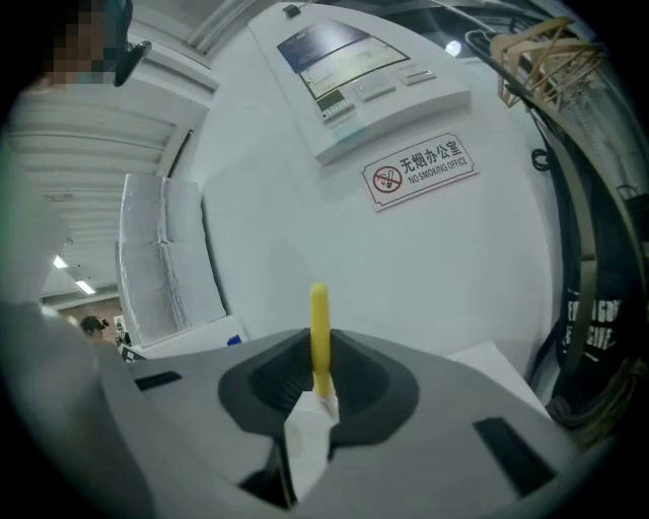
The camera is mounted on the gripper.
measured depth of the point at (352, 194): 34.6 centimeters
farther from lens, the point at (405, 258) or the point at (286, 216): The point at (286, 216)
straight-line distance the point at (352, 194) to the point at (424, 310): 31.1 centimeters
depth of the point at (289, 300): 44.0 centimeters
farther from viewpoint the point at (424, 310) vs the point at (308, 342): The point at (424, 310)
depth of the point at (220, 313): 54.4 centimeters
